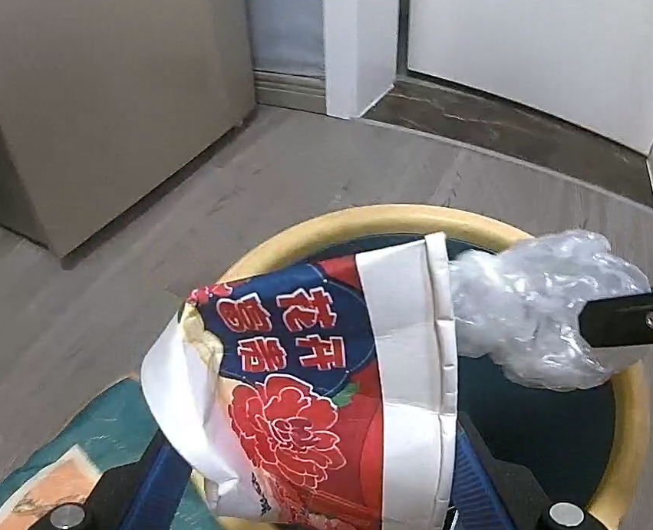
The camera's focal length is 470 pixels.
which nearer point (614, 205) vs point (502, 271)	point (502, 271)
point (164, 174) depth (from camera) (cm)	80.7
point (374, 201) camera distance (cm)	78.8
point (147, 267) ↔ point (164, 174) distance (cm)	21.0
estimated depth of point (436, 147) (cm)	92.6
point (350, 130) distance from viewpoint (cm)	98.1
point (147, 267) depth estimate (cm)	68.2
